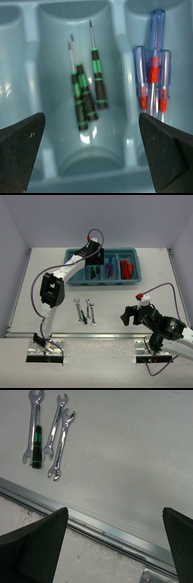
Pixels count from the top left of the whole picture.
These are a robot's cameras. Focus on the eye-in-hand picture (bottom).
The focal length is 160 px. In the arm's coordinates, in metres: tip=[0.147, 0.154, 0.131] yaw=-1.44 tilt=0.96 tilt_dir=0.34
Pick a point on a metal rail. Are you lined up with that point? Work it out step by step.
Metal rail: pixel (107, 528)
Where the gripper would land if it went straight down: (137, 507)
Gap right in the picture ≈ -0.058 m
Gap up in the picture ≈ -0.041 m
Picture right, in the arm's axes = (cos(yaw), sin(yaw)) = (cos(-1.44), sin(-1.44)) = (0.130, -0.991)
Picture up, in the arm's axes = (-sin(yaw), cos(yaw)) = (0.991, 0.130)
Move = gap right · picture right + gap up · picture up = -0.058 · (0.130, -0.991) + (-0.041) · (0.991, 0.130) = (-0.048, 0.052) m
Goal = tip + move = (0.147, 0.154) + (-0.048, 0.052) = (0.099, 0.206) m
Distance to move = √((-0.048)² + 0.052²) = 0.071 m
Lined up (within 0.02 m)? 0.071 ≥ 0.02, so no
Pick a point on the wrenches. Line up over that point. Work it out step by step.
Wrenches: pixel (53, 434)
Where the gripper would land if it went straight down: (137, 507)
Gap right in the picture ≈ -0.180 m
Gap up in the picture ≈ 0.159 m
Picture right, in the arm's axes = (cos(yaw), sin(yaw)) = (cos(-1.44), sin(-1.44)) = (0.130, -0.991)
Picture up, in the arm's axes = (-sin(yaw), cos(yaw)) = (0.991, 0.130)
Move = gap right · picture right + gap up · picture up = -0.180 · (0.130, -0.991) + 0.159 · (0.991, 0.130) = (0.134, 0.199) m
Goal = tip + move = (0.147, 0.154) + (0.134, 0.199) = (0.281, 0.353) m
Distance to move = √(0.134² + 0.199²) = 0.240 m
Lined up before moving (within 0.02 m)? 0.240 ≥ 0.02, so no
